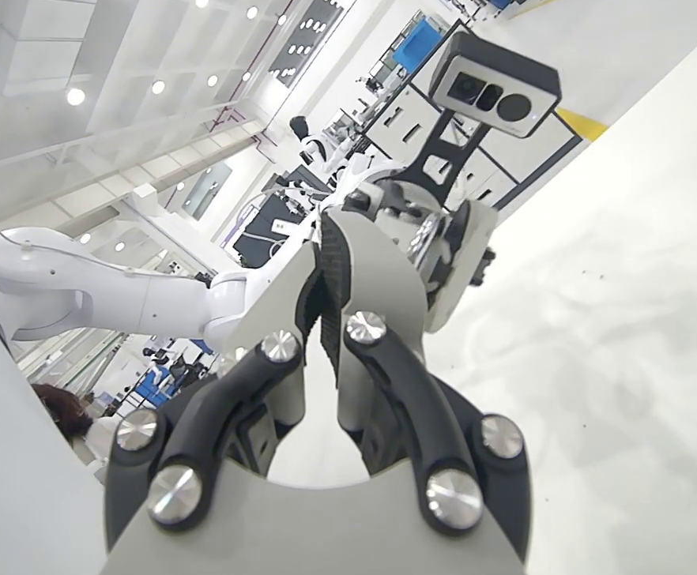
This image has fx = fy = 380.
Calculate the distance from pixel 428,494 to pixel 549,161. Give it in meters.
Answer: 2.392 m
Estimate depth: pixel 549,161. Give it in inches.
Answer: 81.8 in
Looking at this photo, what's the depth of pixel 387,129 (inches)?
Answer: 82.5 in
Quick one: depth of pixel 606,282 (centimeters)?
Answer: 36.1 cm
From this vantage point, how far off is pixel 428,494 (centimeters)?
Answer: 6.3 cm
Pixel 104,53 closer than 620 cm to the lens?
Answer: Yes
